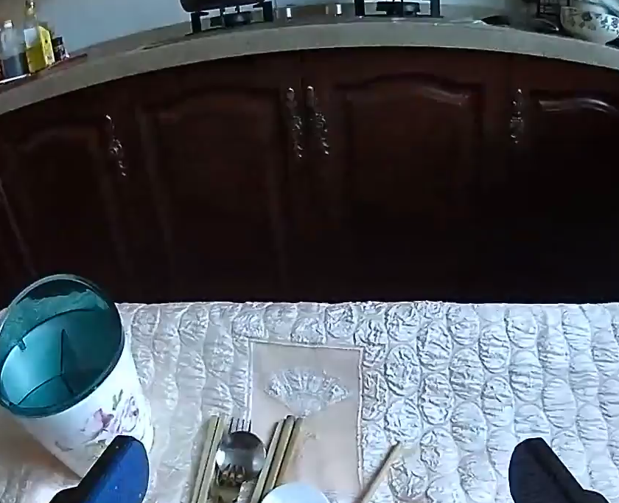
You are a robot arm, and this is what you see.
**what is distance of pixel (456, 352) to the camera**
37.6 centimeters

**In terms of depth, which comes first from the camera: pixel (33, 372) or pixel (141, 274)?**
pixel (33, 372)

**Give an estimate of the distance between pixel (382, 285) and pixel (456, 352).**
69.9 centimeters

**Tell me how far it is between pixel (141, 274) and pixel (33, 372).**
80.8 centimeters

